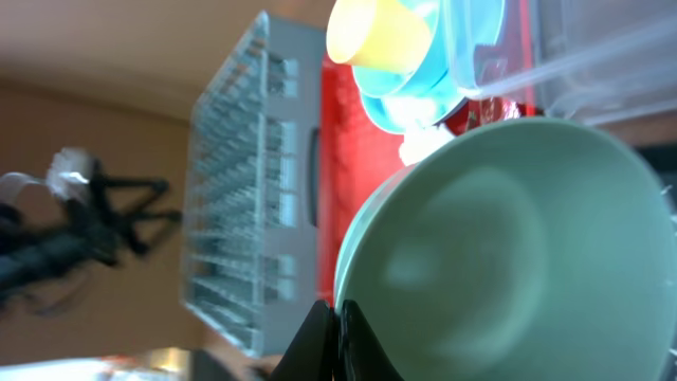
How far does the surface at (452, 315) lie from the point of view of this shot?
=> 14.0 centimeters.
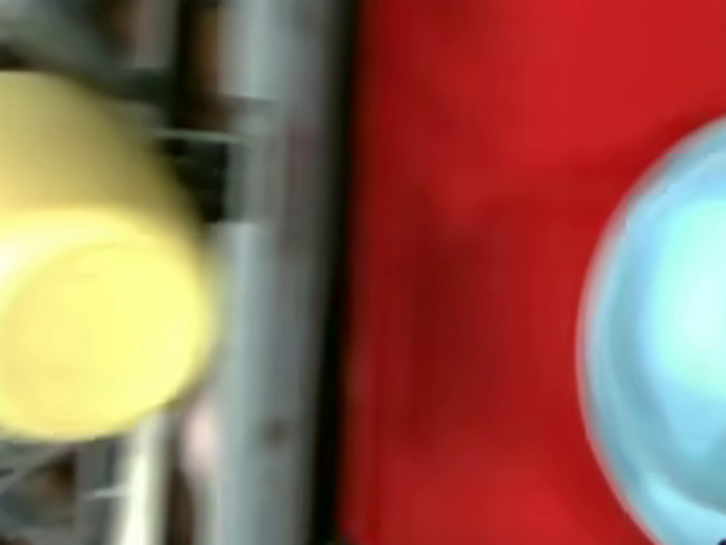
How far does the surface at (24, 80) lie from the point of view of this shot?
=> 24.1 centimeters.
